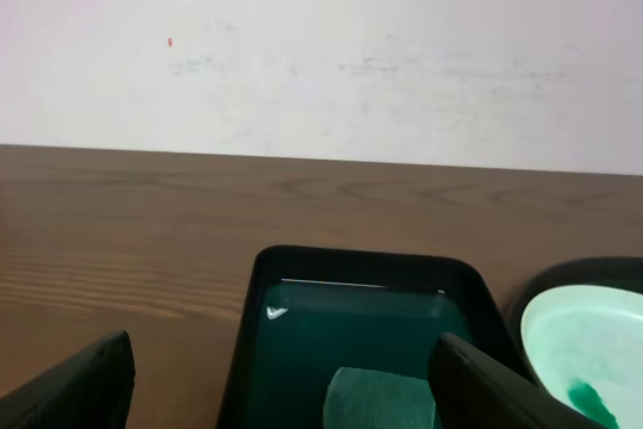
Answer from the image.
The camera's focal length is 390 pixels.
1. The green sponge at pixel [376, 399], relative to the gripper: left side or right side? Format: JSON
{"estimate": "right"}
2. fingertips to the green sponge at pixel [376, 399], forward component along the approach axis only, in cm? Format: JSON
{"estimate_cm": 8.4}
